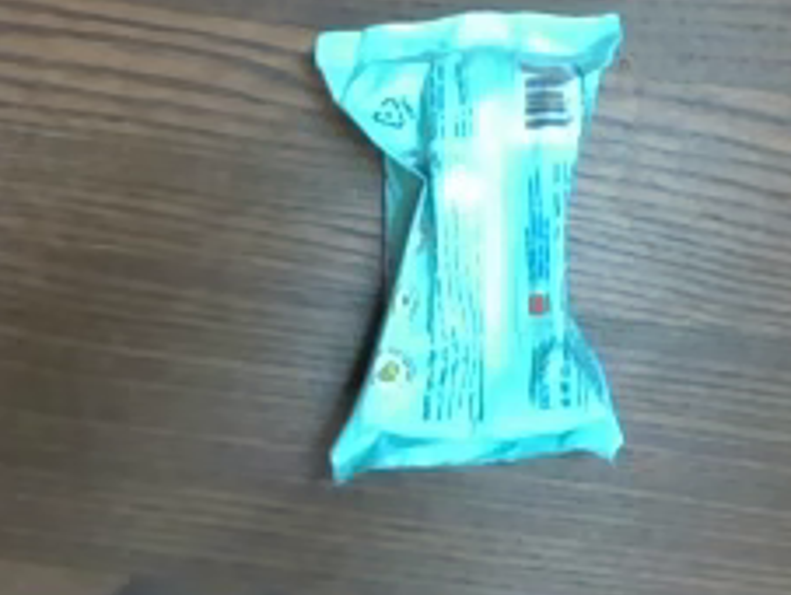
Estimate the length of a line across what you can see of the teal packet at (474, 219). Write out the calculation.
Physical span: about 12.4 cm
Endpoints: (467, 15), (483, 463)
Apparent span = sqrt((483 - 467)^2 + (463 - 15)^2) = 448 px
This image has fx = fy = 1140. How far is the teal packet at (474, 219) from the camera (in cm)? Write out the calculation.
Distance = focal length * physical span / apparent span = 1140 * 12.4 / 448 = 31.6 cm
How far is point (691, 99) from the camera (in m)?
0.34
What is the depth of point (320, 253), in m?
0.33
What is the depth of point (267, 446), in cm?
33.0
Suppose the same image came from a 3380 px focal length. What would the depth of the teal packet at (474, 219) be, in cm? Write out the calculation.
Distance = focal length * physical span / apparent span = 3380 * 12.4 / 448 = 93.6 cm
